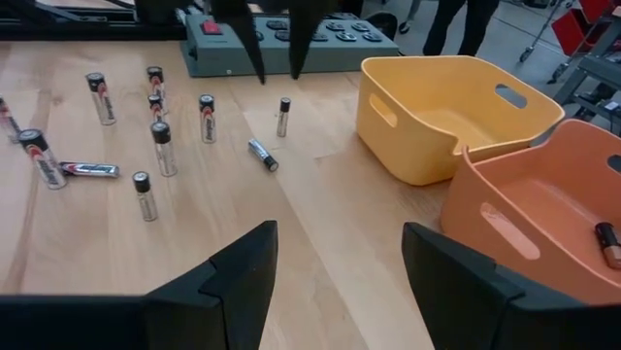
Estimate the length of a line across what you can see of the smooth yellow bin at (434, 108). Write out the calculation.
True span ≈ 21.4 cm
Edge pixels: (357, 122), (560, 118)
Apparent span = √((560 − 357)² + (122 − 118)²) = 203 px
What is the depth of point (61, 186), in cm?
24.6
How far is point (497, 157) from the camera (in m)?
0.293
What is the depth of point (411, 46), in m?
2.994
